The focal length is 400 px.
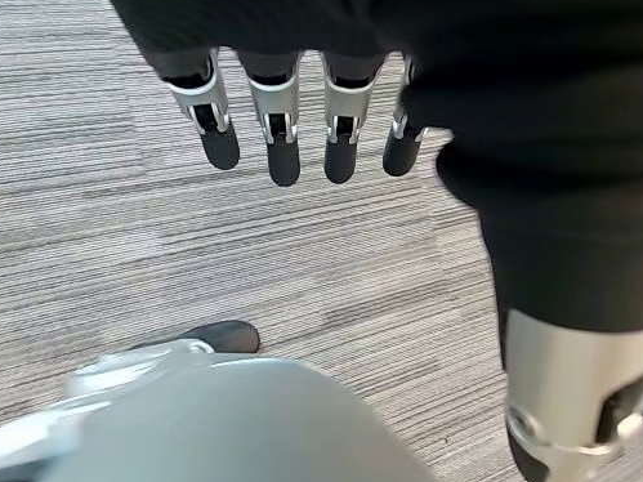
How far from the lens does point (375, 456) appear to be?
0.602ft

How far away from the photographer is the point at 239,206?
22.06 inches

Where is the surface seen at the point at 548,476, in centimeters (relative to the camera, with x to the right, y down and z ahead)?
(5.9, 6.1, 10.0)

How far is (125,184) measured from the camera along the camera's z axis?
0.53 meters

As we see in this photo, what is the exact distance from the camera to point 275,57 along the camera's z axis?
11.1cm

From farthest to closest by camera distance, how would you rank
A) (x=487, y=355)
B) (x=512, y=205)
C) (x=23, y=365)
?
(x=487, y=355) > (x=23, y=365) > (x=512, y=205)

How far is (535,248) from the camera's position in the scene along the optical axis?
0.07 metres

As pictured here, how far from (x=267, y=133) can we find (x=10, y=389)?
19.47 inches

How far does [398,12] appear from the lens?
0.06 meters

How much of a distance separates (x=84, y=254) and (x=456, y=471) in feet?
2.00

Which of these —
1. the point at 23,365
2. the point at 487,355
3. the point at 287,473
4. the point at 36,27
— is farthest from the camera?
the point at 487,355

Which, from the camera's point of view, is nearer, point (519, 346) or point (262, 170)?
point (519, 346)

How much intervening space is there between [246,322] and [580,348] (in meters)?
0.49

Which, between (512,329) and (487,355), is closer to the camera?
(512,329)

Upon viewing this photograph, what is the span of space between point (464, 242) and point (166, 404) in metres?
0.57

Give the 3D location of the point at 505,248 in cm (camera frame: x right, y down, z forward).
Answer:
(3.7, 0.1, 8.0)

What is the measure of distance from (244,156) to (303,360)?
0.968ft

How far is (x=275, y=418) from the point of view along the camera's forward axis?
0.600ft

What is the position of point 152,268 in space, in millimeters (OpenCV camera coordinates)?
(-213, 36, 520)

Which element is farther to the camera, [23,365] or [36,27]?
[36,27]

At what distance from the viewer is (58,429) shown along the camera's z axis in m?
0.19

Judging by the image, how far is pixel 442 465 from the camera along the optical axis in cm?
59.9

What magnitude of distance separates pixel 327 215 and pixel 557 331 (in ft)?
1.71
